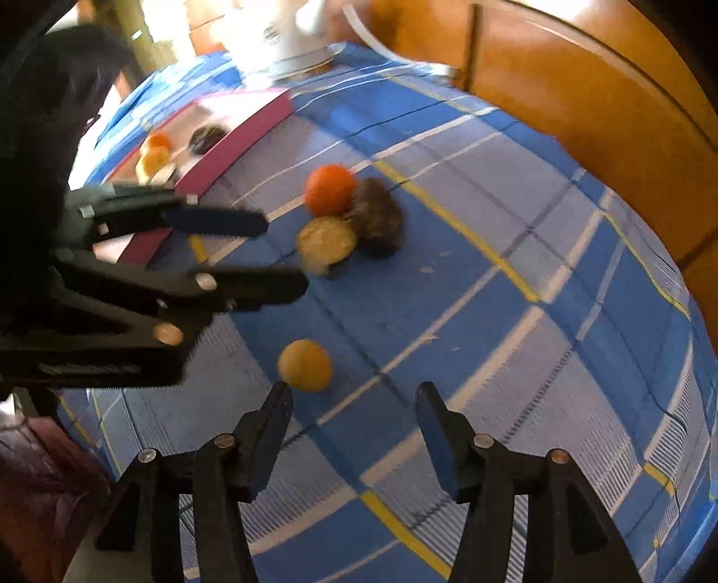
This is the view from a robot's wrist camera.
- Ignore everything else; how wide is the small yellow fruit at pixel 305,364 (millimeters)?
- Around 28 millimeters
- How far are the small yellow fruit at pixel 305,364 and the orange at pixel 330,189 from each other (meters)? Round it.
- Around 0.10 meters
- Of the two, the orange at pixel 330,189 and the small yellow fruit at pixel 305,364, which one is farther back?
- The orange
